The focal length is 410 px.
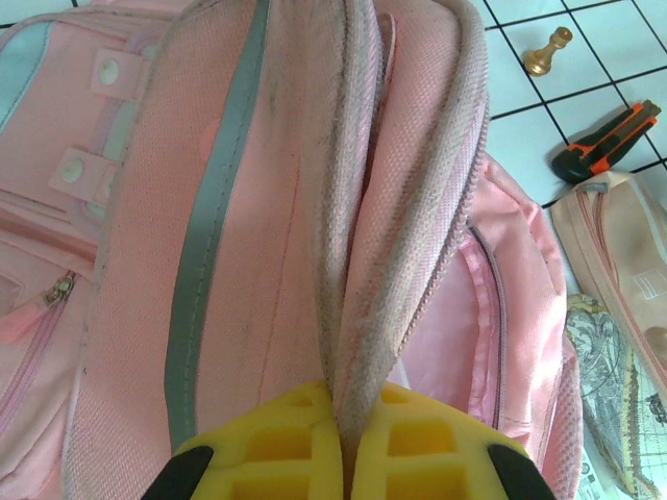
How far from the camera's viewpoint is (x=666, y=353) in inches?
13.00

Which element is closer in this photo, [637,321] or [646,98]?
[637,321]

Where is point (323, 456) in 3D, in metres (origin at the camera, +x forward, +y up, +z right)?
(0.061, -0.030, -0.001)

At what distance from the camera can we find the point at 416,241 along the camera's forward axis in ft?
0.214

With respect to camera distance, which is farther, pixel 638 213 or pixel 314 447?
pixel 638 213

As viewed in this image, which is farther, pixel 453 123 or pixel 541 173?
pixel 541 173

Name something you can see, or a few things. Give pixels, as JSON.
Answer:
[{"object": "large soft pink fabric backpack", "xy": [261, 208]}]

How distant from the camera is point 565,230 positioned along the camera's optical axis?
0.383m

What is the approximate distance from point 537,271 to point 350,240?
17.3 cm

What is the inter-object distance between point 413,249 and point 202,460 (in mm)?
45

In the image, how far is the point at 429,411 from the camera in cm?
7.4

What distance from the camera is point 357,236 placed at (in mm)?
68

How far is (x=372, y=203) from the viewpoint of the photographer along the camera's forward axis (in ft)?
0.223

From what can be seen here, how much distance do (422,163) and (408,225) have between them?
1.1 cm

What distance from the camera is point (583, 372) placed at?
0.312m

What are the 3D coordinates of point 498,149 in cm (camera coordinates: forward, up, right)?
(39.4, 9.9, 16.0)

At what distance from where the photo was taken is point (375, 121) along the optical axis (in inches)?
2.85
